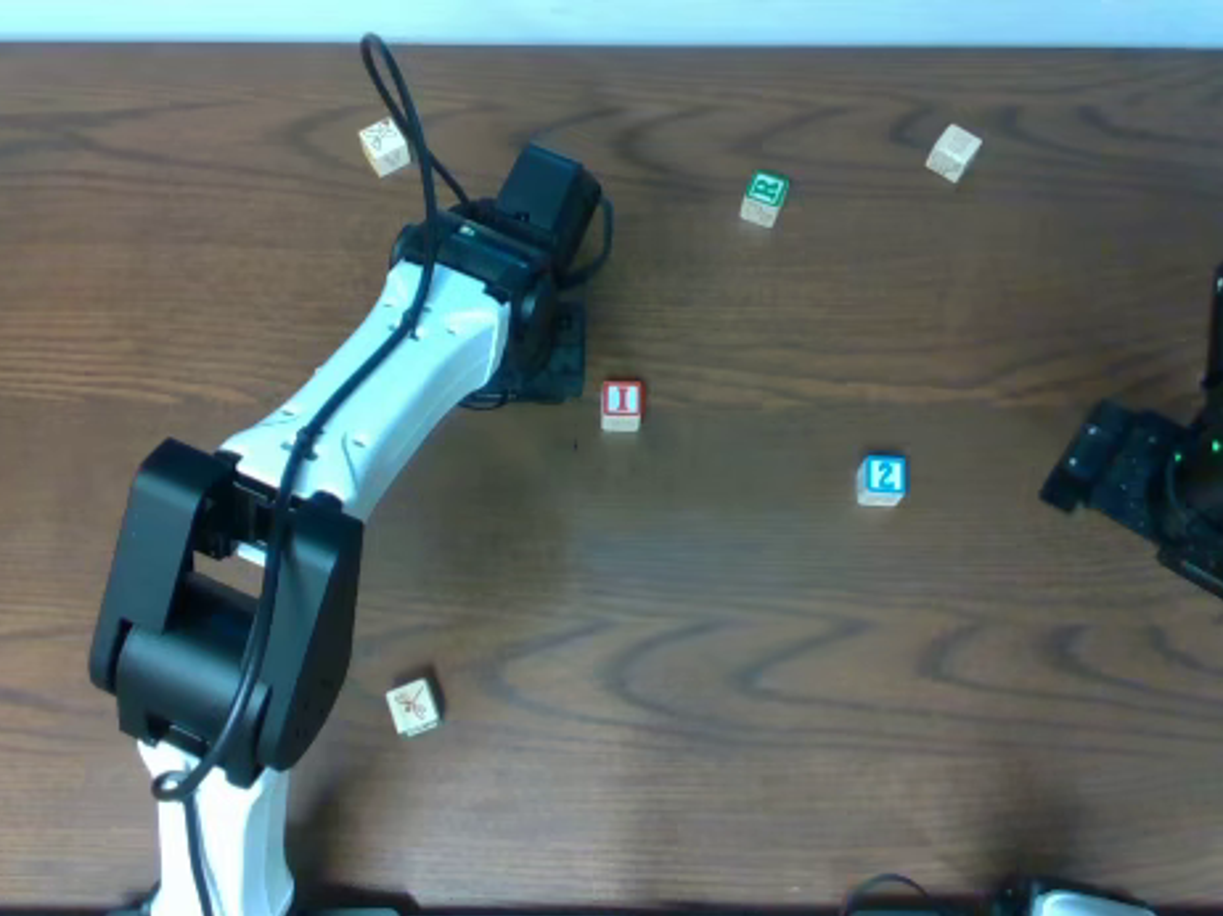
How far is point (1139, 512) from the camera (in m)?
0.657
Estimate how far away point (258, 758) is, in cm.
50.5
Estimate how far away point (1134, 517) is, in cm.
65.6
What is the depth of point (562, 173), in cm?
70.0
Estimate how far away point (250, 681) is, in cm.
49.2
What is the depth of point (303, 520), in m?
0.481
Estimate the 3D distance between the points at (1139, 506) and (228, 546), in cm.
47.5
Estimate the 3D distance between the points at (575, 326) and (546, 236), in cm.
12.7
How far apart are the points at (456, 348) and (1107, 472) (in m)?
0.362
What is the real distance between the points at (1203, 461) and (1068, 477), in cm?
11.5
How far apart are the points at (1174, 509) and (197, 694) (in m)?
0.485
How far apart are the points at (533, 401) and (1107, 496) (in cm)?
37.1
